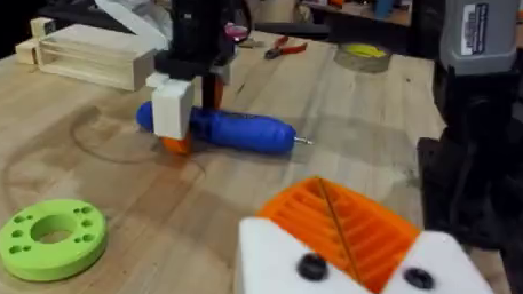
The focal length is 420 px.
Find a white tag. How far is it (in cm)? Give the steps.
Location: (473, 28)
Endpoints: (472, 54), (476, 3)
Size in the image = sqrt((476 - 472)^2 + (54 - 3)^2) = 51 px
Physical size ≈ 4.4 cm
Depth = focal length * physical size / size in the image = 420 * 4.4 / 51 = 36.2 cm
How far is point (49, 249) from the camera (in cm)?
34.3
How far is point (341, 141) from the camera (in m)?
0.571
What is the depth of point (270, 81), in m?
0.731
